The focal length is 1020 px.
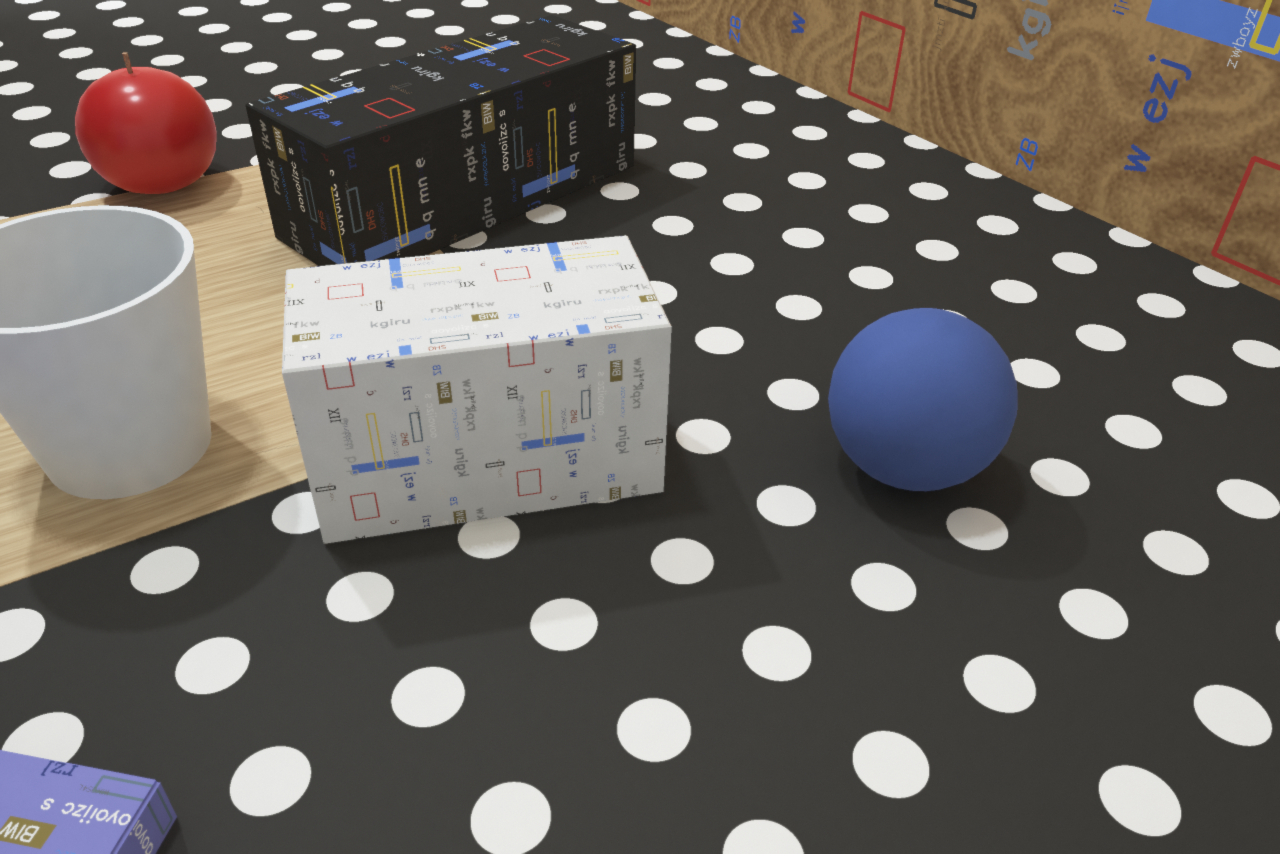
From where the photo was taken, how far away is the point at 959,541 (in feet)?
1.202

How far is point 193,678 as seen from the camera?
1.028 ft

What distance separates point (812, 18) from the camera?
680 mm

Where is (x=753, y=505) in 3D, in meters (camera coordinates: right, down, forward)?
(0.042, 0.029, 0.379)

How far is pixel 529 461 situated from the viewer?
0.356 meters

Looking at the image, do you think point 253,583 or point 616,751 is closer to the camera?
point 616,751

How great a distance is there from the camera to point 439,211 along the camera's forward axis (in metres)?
0.507

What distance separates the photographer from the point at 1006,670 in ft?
1.058

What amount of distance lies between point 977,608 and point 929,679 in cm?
3.7

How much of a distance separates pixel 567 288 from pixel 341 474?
0.098 meters

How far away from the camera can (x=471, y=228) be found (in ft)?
1.732

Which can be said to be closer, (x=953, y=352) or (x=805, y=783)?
(x=805, y=783)

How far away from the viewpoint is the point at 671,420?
0.417 m

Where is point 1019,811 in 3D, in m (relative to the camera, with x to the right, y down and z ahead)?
(0.105, 0.107, 0.285)

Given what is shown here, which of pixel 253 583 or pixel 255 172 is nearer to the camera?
pixel 253 583

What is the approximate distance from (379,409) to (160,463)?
0.103 metres

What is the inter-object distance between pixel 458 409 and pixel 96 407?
12.2 cm
